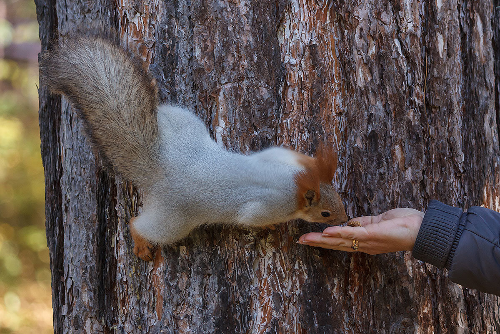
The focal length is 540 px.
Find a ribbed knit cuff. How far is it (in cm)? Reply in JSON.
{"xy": [437, 234], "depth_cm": 69.8}
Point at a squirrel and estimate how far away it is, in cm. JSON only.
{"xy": [182, 152], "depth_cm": 72.3}
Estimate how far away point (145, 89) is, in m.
0.731
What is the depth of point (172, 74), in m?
0.744
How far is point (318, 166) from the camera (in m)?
0.696
